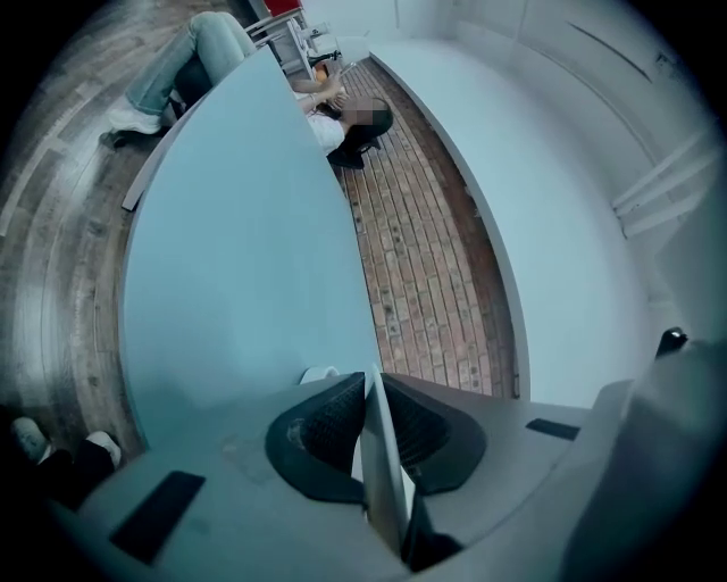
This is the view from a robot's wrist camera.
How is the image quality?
It is slightly soft, with strong fisheye distortion and dark corners.
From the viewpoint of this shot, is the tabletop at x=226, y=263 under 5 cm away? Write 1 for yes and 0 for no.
0
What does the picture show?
A fisheye view from above a gripper shows a pale blue surface, a brick-patterned strip, a wood-look floor and people nearby, one with a blurred face.
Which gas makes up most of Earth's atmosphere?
Nitrogen
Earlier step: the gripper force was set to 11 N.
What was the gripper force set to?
11 N
